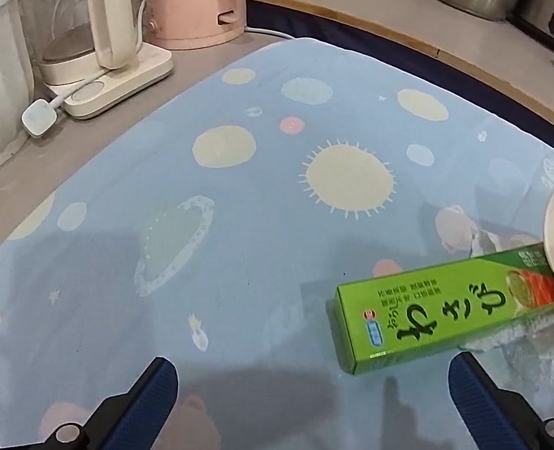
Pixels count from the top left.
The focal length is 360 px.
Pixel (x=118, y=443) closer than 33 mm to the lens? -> Nope.
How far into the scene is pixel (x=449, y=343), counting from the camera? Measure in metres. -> 0.151 m, roughly.
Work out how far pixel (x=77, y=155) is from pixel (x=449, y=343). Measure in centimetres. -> roughly 33.9 cm
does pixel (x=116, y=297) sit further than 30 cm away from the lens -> Nope.
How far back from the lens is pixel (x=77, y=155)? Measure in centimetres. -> Its depth is about 30.1 cm.
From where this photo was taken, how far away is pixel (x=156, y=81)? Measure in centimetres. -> It's 37.0 cm away.
